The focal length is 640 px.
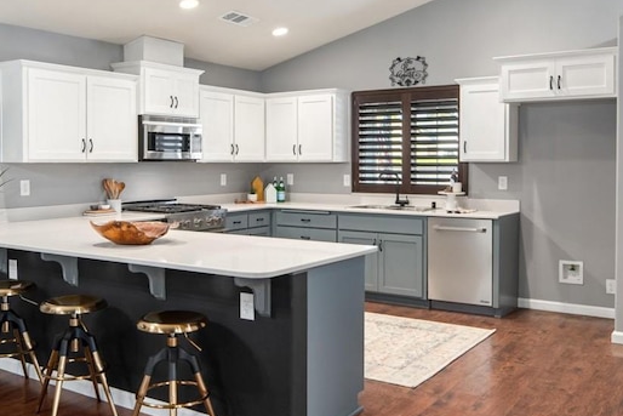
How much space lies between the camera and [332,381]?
316cm

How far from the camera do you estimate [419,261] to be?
5.74 meters

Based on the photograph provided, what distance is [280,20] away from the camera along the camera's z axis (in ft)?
19.2

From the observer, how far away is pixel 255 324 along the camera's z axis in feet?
9.86

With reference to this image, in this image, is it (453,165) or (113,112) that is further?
(453,165)

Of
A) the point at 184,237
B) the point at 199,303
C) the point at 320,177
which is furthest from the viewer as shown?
the point at 320,177

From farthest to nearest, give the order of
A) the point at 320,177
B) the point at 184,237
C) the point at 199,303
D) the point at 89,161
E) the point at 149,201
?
the point at 320,177
the point at 149,201
the point at 89,161
the point at 184,237
the point at 199,303

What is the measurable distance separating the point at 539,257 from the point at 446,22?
2.34m

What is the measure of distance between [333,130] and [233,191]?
1340mm

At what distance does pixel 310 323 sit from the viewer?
297 centimetres

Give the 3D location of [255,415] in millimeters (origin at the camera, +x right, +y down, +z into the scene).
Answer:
(-265, 970, 3024)

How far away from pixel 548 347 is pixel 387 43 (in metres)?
3.33

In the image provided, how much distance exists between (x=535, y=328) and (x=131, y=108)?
3725 millimetres

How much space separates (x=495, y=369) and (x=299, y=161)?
3.34m

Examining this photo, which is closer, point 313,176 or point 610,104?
point 610,104

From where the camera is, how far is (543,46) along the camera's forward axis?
5583 millimetres

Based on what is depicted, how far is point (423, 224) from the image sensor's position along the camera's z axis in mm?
5683

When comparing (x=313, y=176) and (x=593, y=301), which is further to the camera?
(x=313, y=176)

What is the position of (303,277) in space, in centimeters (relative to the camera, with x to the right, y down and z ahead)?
(-4, 31, 290)

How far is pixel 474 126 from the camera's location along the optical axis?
18.8 feet

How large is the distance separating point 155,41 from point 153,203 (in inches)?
57.7

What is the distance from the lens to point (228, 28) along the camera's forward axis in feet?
19.0

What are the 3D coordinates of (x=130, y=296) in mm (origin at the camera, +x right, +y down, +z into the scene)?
(-987, 482, 3476)
